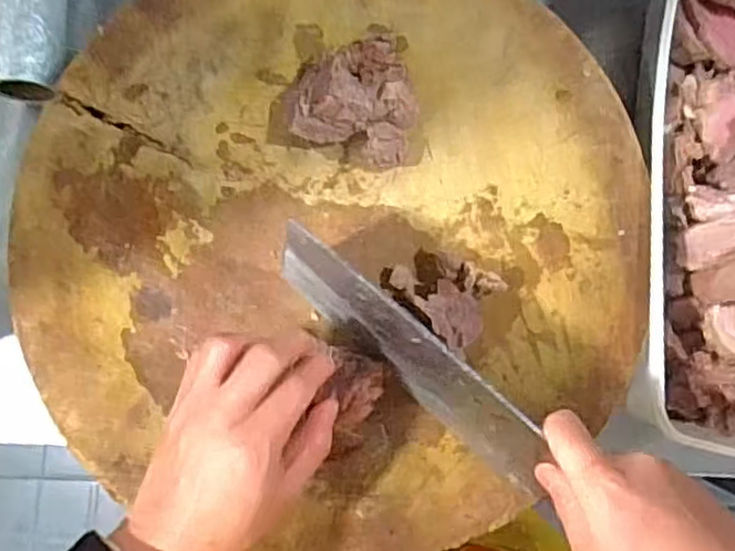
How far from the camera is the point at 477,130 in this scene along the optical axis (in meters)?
0.481

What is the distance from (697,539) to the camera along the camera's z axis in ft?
1.041

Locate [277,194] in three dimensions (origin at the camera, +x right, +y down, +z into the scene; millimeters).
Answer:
(-60, -54, 477)

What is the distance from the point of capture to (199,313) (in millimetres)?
467

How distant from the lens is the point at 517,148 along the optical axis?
478mm

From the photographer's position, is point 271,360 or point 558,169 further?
point 558,169

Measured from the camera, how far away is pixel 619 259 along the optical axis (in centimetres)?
46.8

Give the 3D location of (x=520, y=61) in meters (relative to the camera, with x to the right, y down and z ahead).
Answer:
(0.104, -0.146, 0.482)

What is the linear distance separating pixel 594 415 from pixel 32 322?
0.365 metres

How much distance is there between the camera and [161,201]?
47.4 cm

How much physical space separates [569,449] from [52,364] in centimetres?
31.9

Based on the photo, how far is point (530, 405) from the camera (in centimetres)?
45.8

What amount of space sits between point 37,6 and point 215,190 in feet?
0.724

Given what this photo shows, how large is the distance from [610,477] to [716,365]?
7.86 inches

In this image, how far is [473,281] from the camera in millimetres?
446

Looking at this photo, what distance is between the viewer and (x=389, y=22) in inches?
19.10

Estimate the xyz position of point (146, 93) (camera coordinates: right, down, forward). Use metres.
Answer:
(-0.145, -0.120, 0.480)

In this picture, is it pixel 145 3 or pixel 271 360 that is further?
pixel 145 3

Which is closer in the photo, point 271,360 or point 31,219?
point 271,360

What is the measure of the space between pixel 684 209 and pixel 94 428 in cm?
41.8

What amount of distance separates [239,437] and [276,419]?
20 millimetres
